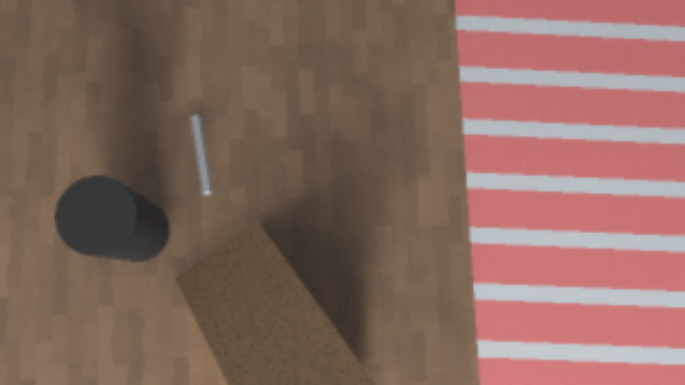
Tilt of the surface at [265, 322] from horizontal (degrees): 43
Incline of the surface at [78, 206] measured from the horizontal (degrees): 0
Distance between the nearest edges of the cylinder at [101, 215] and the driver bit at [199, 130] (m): 0.024
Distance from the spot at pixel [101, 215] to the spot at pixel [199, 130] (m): 0.106
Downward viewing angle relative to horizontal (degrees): 81
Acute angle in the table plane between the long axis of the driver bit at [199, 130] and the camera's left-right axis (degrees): 80
